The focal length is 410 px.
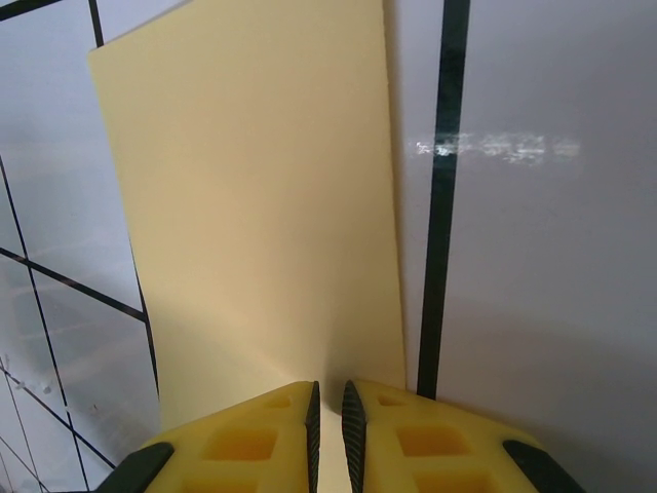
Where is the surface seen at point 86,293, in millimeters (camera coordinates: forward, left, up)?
(162, 97, -17)

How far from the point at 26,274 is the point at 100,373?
0.222 feet

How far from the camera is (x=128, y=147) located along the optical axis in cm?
11.6

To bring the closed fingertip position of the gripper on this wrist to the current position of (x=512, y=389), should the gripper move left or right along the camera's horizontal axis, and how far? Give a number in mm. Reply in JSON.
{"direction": "right", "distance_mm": 30}

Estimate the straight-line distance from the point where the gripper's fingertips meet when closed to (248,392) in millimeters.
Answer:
34

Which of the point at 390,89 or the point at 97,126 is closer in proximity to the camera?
the point at 390,89

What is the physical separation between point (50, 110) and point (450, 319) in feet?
0.481

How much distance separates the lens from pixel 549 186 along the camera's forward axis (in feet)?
0.189

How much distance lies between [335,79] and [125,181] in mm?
80

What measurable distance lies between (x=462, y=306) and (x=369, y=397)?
0.025 meters

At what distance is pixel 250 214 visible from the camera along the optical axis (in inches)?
3.72

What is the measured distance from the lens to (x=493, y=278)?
66mm

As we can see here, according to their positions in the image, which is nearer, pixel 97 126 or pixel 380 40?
pixel 380 40

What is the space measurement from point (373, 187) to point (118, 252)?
10.2cm

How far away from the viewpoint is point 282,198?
88 millimetres

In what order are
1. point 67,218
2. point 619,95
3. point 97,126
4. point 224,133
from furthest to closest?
point 67,218 → point 97,126 → point 224,133 → point 619,95

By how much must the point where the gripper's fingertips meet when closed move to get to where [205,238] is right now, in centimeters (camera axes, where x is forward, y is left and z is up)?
(1.4, 3.4, 3.8)

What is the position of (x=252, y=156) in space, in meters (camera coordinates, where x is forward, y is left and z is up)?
(0.089, 0.017, 0.021)

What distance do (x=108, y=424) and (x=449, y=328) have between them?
18.5 cm

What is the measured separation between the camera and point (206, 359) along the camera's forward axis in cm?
12.3

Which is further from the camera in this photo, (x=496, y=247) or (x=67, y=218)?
(x=67, y=218)

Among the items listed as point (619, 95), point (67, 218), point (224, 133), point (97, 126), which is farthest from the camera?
point (67, 218)

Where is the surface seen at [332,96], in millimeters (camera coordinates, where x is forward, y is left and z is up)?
(74, -1, 28)

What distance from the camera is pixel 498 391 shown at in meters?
0.071

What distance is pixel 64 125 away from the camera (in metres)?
0.135

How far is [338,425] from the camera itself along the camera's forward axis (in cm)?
9.7

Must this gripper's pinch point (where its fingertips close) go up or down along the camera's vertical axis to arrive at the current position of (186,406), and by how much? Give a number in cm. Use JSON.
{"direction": "down", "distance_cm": 1.9}
